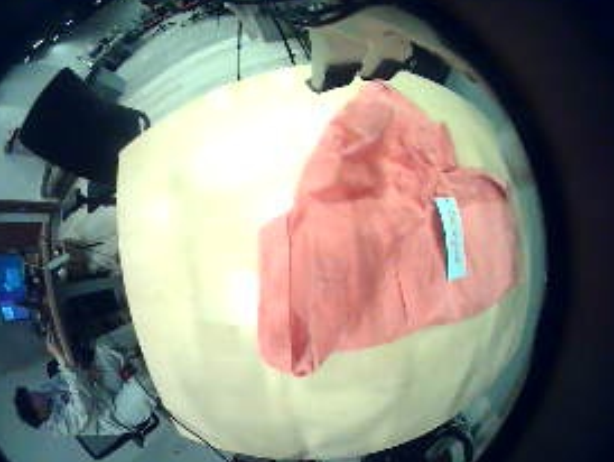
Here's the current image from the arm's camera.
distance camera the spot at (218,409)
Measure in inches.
approximately 6.4in
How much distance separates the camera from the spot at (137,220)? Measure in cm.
approximately 19.8cm
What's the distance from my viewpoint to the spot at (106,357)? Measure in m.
approximately 0.275m
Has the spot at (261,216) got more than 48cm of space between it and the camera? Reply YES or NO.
NO
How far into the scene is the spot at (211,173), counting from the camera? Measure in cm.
approximately 20.9cm
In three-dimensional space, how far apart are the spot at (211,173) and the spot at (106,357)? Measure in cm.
approximately 117.5cm
